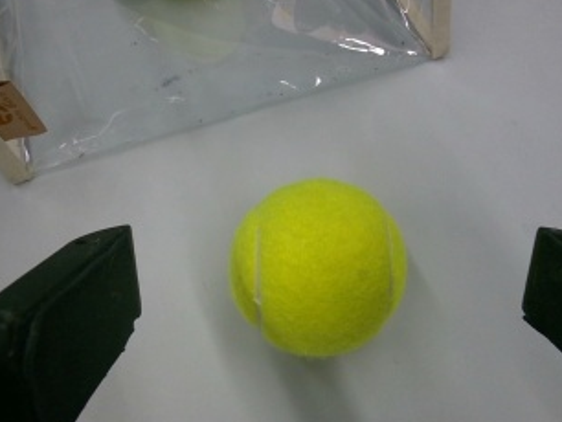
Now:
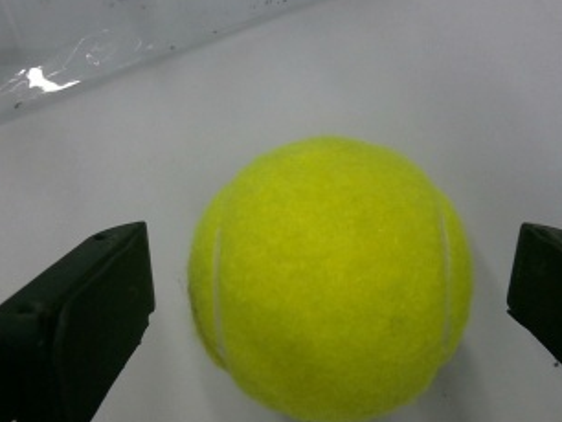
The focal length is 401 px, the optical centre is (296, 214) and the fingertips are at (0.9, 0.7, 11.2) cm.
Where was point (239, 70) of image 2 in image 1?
[250, 138]
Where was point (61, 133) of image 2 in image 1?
[115, 176]
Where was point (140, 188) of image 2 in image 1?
[177, 216]
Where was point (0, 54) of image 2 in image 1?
[70, 117]
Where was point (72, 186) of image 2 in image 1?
[123, 214]
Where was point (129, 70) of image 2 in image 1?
[167, 135]
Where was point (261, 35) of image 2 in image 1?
[266, 115]
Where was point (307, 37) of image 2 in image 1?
[299, 118]
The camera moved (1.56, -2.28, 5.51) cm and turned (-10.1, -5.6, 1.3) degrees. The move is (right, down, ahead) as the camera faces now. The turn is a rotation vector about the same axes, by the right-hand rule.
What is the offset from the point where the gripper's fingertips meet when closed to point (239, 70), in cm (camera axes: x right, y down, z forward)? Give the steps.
Match in image 1: (250, 138)
Lens distortion: small
Without the rotation = (250, 138) rotated by (10.1, 5.6, -1.3) degrees = (286, 63)
Parallax in x = 286 - 239 = 47 px
Pixels from centre = 286 - 296 = -10 px
Depth = (focal length × move right - pixels from centre × move ahead) / parallax = (401 × 1.56 - (-10) × 5.51) / 47 = (625.56 - (-55.1)) / 47 = 680.66 / 47 = 14.5 cm
Right of the camera = (x - centre x) × depth / focal length = (239 - 296) × 14.5 / 401 = -2.1 cm
Down from the camera = (y - centre y) × depth / focal length = (70 - 214) × 14.5 / 401 = -5.2 cm
From the fingertips = (right, down, depth) - fingertips = (-2.1, -5.2, 14.5) - (0.9, 0.7, 11.2) = (-3.0, -5.9, 3.3) cm
Would the fingertips close on that exact spot? no
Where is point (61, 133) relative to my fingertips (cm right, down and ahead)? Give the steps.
Match in image 1: (115, 176)
Lens distortion: small
Without the rotation = (115, 176) rotated by (10.1, 5.6, -1.3) degrees = (154, 109)
Parallax in x = 154 - 61 = 93 px
Pixels from centre = 154 - 296 = -142 px
Depth = (focal length × move right - pixels from centre × move ahead) / parallax = (401 × 1.56 - (-142) × 5.51) / 93 = (625.56 - (-782.42)) / 93 = 1407.98 / 93 = 15.1 cm
Right of the camera = (x - centre x) × depth / focal length = (61 - 296) × 15.1 / 401 = -8.8 cm
Down from the camera = (y - centre y) × depth / focal length = (133 - 214) × 15.1 / 401 = -3.1 cm
From the fingertips = (right, down, depth) - fingertips = (-8.8, -3.1, 15.1) - (0.9, 0.7, 11.2) = (-9.7, -3.8, 3.9) cm
Would the fingertips close on that exact spot? no
